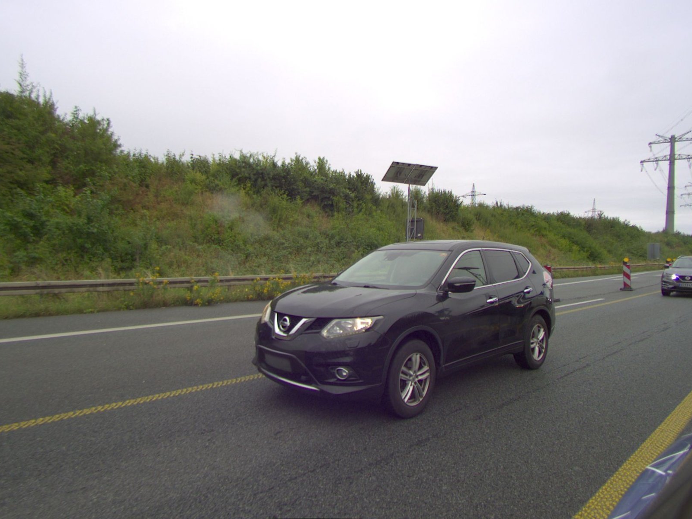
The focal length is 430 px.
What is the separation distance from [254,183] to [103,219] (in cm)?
1132

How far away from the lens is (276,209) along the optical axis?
2385 cm

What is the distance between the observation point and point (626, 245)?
226 feet

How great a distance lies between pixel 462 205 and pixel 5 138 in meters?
35.5

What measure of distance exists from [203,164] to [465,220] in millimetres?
25260

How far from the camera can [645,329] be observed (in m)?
9.14

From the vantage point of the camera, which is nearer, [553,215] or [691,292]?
[691,292]

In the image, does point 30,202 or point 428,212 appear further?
point 428,212

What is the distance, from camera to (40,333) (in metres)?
7.50

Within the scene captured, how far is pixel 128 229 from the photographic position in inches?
664

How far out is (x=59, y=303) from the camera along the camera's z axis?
10114 mm

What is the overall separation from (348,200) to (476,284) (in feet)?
85.6

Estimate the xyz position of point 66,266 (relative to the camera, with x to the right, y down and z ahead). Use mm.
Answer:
(-9361, 225, 13736)

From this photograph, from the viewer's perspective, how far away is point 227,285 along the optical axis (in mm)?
14176

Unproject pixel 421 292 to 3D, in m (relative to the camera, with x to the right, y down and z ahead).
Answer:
(0.74, 0.31, 4.28)

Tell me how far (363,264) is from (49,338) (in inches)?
220

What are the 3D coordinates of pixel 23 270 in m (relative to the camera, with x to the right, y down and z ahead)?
(-9.90, 0.34, 12.50)

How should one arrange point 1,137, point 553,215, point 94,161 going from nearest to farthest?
1. point 1,137
2. point 94,161
3. point 553,215

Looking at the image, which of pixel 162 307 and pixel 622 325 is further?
pixel 162 307

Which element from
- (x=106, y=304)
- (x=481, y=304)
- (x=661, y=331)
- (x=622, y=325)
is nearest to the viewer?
(x=481, y=304)

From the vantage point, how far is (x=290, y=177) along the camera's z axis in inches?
1038

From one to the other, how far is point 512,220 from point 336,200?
29.5m

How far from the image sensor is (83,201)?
14.4 m
